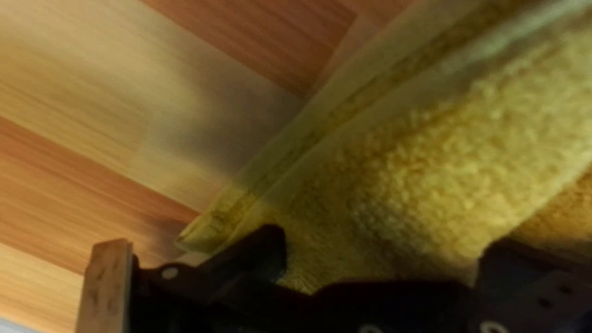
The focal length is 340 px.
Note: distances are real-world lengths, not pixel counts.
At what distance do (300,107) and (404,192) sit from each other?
0.042 m

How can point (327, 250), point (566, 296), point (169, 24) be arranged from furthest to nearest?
1. point (327, 250)
2. point (169, 24)
3. point (566, 296)

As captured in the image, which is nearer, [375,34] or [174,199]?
[375,34]

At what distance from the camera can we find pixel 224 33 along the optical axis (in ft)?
0.330

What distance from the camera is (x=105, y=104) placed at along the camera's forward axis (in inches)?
4.42

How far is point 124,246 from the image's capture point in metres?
0.104

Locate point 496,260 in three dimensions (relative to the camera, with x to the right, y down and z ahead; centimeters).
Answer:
(6.2, 2.9, 10.5)

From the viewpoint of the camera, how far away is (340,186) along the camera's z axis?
0.363 ft

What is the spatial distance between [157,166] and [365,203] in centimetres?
7.5

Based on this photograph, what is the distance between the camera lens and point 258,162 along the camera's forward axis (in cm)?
11.6

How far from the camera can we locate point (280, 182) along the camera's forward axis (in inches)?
4.60

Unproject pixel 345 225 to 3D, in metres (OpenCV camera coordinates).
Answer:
(0.017, 0.020, 0.115)

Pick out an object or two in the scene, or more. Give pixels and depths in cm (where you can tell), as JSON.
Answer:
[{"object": "yellow fuzzy cloth", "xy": [439, 180]}, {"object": "wooden countertop", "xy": [87, 106], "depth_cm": 11.3}]

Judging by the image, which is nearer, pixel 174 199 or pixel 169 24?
pixel 169 24

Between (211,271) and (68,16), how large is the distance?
8.6 cm

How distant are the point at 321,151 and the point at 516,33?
2.39 inches

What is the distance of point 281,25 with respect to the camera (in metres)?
0.099

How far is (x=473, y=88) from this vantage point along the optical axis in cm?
9.1
